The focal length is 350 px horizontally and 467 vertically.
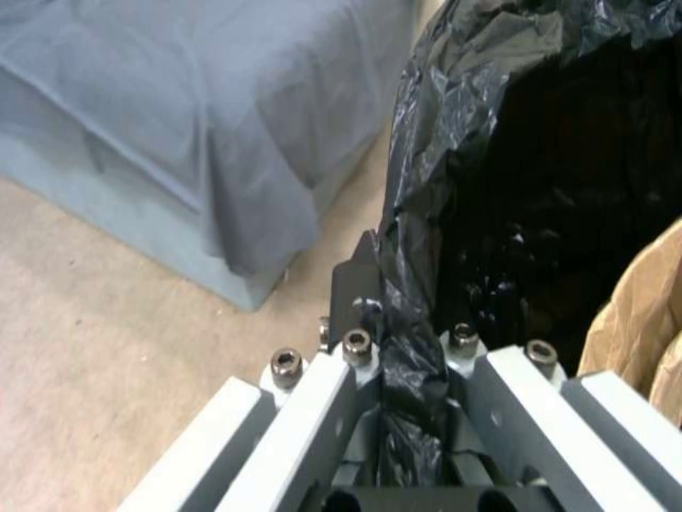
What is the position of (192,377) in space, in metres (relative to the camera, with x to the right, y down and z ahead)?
(-0.221, 0.127, 0.522)

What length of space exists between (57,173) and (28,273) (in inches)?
6.09

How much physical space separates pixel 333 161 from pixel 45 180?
2.050 feet

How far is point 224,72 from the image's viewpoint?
16.04 inches

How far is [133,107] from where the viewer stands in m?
0.418

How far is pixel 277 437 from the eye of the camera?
0.238ft

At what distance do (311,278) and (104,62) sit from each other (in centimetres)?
37.0

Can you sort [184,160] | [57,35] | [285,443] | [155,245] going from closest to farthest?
[285,443]
[184,160]
[57,35]
[155,245]

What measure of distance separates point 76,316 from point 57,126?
24.5cm

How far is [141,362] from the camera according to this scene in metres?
0.543

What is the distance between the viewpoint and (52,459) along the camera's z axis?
467mm

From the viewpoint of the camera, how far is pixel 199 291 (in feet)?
2.024

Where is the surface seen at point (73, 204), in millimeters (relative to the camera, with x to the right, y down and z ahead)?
(-560, -93, 727)

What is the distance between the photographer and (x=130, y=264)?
66.8 centimetres

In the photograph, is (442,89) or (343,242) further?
(343,242)

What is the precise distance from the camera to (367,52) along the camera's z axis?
597 millimetres

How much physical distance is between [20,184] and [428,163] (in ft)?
3.556

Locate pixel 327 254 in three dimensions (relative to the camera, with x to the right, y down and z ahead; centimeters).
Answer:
(-2.6, -1.3, 64.8)

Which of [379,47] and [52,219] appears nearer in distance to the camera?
[379,47]

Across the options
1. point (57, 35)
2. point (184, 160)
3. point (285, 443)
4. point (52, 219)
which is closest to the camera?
point (285, 443)

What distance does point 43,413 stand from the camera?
0.506m

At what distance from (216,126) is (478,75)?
0.339m
